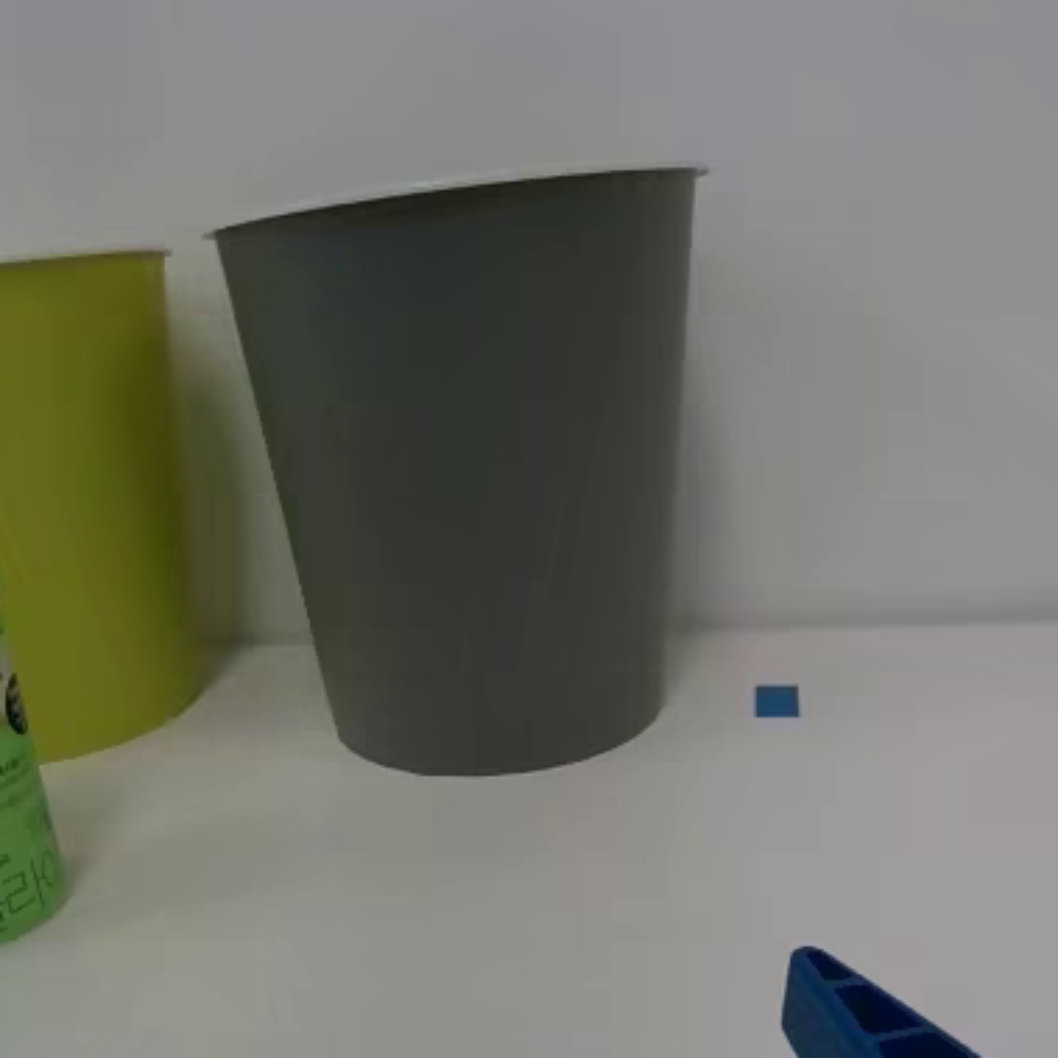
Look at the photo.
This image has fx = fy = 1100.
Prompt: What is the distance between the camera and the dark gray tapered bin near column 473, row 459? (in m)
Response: Approximately 0.409 metres.

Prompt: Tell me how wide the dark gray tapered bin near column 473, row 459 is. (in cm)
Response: The dark gray tapered bin near column 473, row 459: about 16.3 centimetres.

